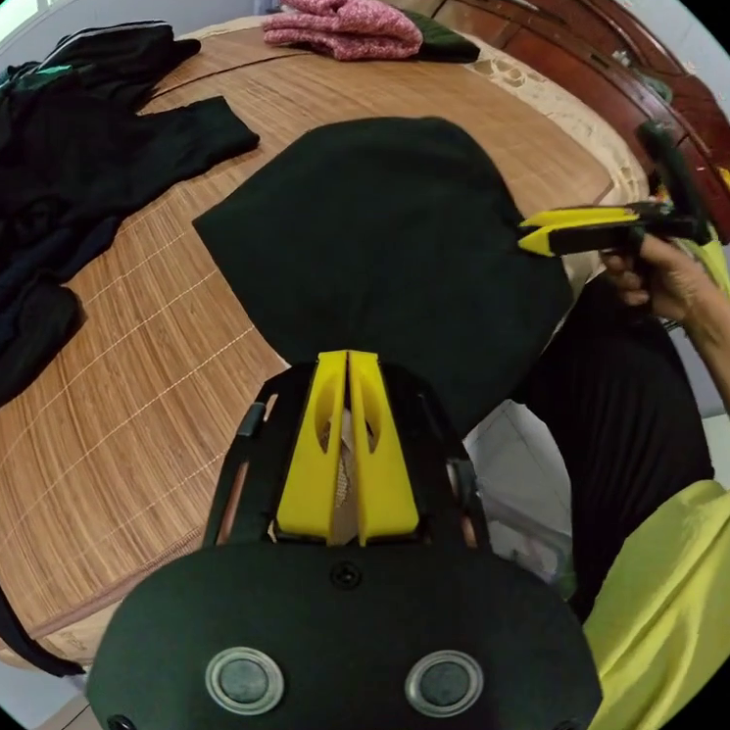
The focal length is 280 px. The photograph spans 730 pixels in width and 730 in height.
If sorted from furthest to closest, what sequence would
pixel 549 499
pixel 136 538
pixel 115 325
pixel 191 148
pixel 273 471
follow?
pixel 549 499, pixel 191 148, pixel 115 325, pixel 136 538, pixel 273 471

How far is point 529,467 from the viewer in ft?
2.811

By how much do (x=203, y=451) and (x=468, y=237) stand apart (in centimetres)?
28.0

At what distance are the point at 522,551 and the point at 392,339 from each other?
0.963 metres

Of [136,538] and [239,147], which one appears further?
[239,147]

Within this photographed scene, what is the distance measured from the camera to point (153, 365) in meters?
0.190

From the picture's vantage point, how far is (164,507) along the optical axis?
160mm

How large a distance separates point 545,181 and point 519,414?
2.467 ft

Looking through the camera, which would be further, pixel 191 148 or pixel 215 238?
pixel 191 148

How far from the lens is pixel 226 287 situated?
21.9 cm

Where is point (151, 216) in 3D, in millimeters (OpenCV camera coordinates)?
(-241, -171, 228)

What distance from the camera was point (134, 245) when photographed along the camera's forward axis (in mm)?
216

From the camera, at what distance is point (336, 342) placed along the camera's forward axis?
189 millimetres

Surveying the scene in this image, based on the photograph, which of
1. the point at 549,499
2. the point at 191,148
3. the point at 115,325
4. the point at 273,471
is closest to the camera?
the point at 273,471

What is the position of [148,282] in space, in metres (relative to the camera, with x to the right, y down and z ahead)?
(-0.208, -0.080, 0.208)

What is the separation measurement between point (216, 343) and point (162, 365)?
5.2 centimetres

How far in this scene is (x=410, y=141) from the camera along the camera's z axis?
214 millimetres

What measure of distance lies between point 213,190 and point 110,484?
1.041 ft

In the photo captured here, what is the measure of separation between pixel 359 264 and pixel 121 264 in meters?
0.254

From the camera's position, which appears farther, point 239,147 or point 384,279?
point 239,147

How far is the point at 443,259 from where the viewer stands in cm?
21.0

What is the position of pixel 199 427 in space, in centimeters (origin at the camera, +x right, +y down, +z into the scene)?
(-12.6, 4.8, 18.5)

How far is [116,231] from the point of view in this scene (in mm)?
212
